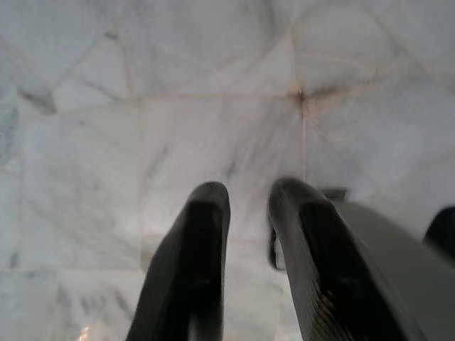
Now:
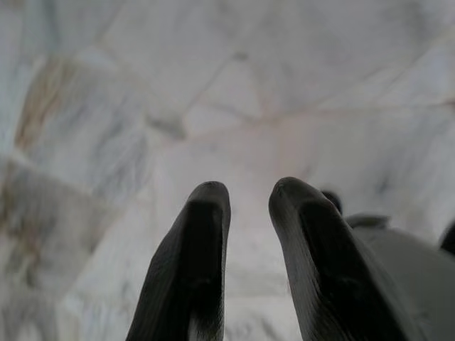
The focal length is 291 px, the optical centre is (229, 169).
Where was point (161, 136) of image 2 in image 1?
[32, 109]
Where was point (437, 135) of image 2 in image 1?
[279, 124]
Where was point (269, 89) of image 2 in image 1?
[133, 69]
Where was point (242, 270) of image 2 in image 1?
[100, 243]
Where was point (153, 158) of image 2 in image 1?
[23, 129]
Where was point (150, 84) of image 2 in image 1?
[27, 55]
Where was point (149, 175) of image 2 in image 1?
[19, 147]
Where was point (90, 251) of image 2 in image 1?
out of view
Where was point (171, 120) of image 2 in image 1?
[43, 93]
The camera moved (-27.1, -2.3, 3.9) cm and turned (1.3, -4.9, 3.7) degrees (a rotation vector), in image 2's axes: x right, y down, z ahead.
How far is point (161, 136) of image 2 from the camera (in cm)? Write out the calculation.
Same point in image 1: (32, 109)
Lens distortion: small
Without the rotation = (32, 109) rotated by (-1.3, 4.9, -3.7) degrees = (64, 130)
Shift in x = 64 - 161 = -97 px
Pixels from centre = 64 - 229 = -165 px
Depth = (focal length × move right - pixels from centre × move ahead) / shift = (291 × (-27.1) - (-165) × 3.9) / (-97) = (-7886.1 - (-643.5)) / (-97) = -7242.6 / (-97) = 74.7 cm
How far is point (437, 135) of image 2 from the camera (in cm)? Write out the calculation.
Same point in image 1: (279, 124)
Lens distortion: small
Without the rotation = (279, 124) rotated by (-1.3, 4.9, -3.7) degrees = (302, 126)
Shift in x = 302 - 437 = -135 px
Pixels from centre = 302 - 229 = 73 px
Depth = (focal length × move right - pixels from centre × move ahead) / shift = (291 × (-27.1) - 73 × 3.9) / (-135) = (-7886.1 - 284.7) / (-135) = -8170.8 / (-135) = 60.5 cm
